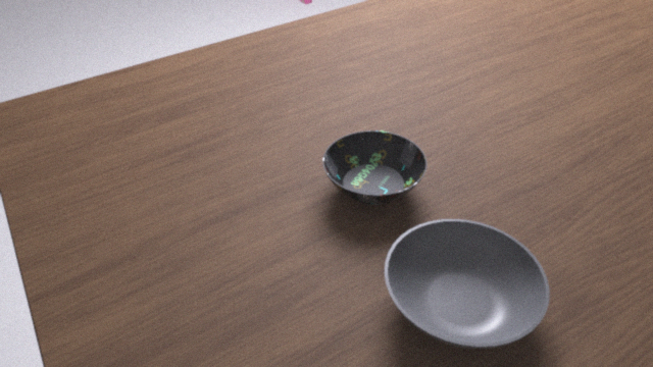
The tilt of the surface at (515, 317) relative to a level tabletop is 39 deg.
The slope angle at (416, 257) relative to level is 43 deg.
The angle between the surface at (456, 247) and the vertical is 47 deg.
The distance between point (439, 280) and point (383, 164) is 18.9 centimeters.
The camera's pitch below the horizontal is 41 deg.
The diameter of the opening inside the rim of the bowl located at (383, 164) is 11.9 centimeters.
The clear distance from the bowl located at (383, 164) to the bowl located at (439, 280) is 5.1 centimeters.
